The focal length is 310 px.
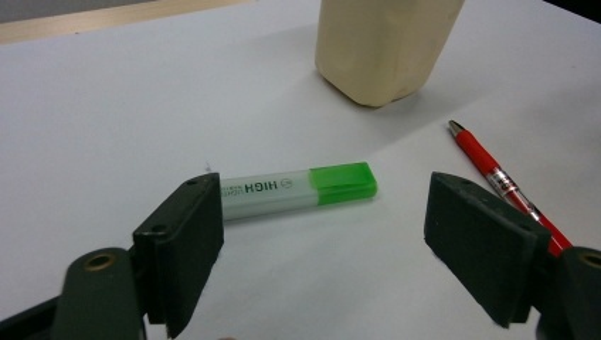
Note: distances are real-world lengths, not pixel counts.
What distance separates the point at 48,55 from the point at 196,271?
31.3cm

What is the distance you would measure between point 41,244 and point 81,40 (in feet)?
0.74

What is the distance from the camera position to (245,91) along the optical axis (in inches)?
10.45

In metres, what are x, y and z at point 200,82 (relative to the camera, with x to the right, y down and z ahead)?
(-0.087, -0.076, 0.268)

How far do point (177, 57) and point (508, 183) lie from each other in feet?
0.97

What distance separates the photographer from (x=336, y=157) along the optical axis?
0.22 m

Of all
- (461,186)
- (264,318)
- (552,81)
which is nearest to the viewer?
(461,186)

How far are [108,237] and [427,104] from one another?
262mm

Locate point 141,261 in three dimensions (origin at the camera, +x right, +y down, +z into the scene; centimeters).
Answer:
(-3.4, 2.0, 6.6)

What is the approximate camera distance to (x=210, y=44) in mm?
311

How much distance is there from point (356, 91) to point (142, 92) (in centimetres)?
17.6

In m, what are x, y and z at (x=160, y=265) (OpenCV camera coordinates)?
(-0.029, 0.020, 0.064)

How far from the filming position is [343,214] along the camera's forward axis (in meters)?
0.19

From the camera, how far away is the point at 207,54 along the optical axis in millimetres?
298

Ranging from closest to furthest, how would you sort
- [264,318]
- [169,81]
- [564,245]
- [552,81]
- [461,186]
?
[461,186] → [264,318] → [564,245] → [169,81] → [552,81]

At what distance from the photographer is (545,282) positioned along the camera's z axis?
2.60 inches

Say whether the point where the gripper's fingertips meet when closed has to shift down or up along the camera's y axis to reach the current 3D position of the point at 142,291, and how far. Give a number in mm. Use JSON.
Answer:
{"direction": "down", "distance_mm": 18}

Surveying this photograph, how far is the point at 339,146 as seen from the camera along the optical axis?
0.757 ft

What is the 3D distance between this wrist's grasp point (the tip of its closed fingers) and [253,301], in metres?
0.08

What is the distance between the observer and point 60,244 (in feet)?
0.54

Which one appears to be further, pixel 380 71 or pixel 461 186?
pixel 380 71

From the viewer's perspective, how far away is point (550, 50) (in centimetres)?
36.6

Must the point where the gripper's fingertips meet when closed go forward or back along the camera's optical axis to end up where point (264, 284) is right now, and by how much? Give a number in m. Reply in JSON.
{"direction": "forward", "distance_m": 0.048}

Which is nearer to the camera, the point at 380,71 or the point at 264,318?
the point at 264,318

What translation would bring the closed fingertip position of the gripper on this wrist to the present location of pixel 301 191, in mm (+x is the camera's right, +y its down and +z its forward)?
(-9, 6, 72)

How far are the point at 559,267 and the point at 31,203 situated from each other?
0.796 feet

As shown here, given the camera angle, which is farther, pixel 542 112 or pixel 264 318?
pixel 542 112
